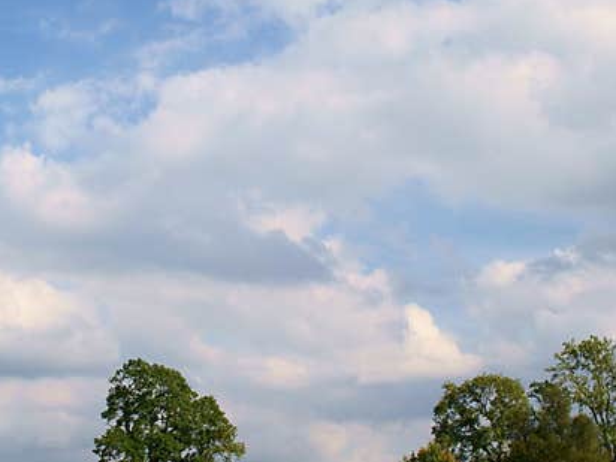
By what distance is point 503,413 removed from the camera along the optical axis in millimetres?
68043

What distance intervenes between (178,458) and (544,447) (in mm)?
25853

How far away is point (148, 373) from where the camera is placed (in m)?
52.0

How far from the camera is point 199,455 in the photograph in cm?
5165

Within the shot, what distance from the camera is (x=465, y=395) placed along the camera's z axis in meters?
69.3

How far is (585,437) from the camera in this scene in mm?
65418

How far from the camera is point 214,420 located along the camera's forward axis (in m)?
52.1

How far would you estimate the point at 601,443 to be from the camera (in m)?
68.8

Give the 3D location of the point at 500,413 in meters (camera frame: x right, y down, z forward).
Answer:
(13.29, 12.73, 68.10)

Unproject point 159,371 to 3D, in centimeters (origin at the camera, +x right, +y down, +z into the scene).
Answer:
(-801, 761, 5226)

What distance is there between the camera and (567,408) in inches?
2683

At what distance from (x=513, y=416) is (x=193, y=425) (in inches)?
1018

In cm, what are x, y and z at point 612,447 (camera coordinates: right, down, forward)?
(2117, 1520, 6865)

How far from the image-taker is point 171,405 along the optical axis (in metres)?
51.6
